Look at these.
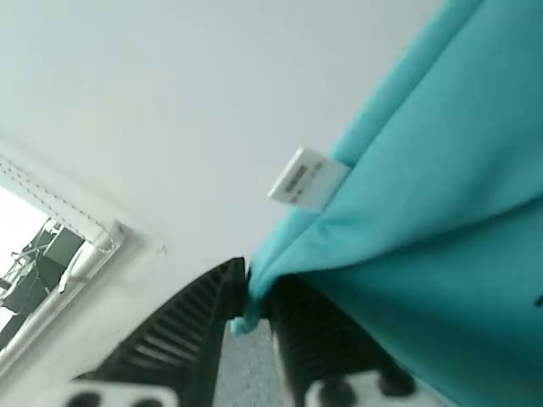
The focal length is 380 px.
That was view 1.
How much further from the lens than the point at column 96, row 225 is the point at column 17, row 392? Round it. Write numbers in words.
Eighteen centimetres.
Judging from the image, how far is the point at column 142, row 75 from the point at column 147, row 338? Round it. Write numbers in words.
Forty-eight centimetres.
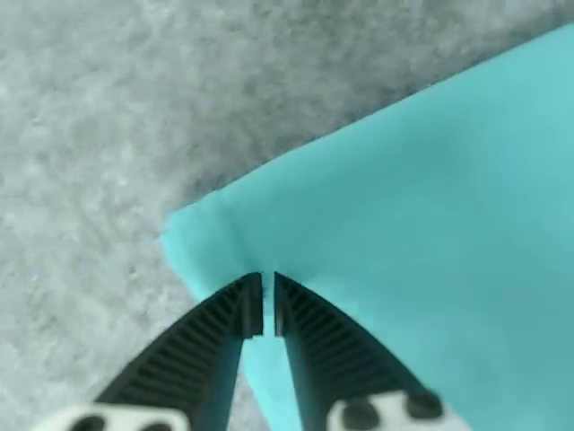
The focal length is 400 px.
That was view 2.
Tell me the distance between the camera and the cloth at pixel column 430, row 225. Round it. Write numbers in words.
Twelve centimetres.
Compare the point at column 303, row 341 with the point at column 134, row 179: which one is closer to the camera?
The point at column 303, row 341.
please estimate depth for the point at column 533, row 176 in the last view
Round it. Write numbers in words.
Twelve centimetres.
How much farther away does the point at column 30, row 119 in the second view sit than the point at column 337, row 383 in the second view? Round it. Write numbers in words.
Five centimetres.
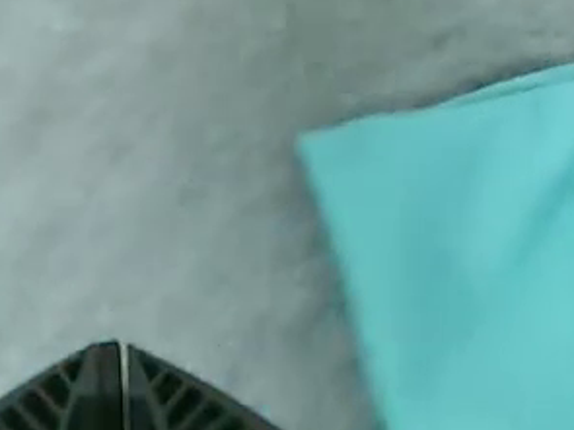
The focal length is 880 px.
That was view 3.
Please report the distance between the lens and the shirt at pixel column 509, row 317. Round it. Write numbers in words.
Twenty-nine centimetres.
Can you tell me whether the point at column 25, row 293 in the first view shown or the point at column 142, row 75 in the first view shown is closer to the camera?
The point at column 142, row 75 in the first view shown.
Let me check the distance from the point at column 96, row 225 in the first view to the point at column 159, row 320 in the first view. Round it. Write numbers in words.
Fifty-three centimetres.
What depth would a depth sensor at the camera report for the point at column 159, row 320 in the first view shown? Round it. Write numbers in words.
Ten centimetres.
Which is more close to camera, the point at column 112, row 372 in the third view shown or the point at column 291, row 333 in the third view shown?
The point at column 112, row 372 in the third view shown.
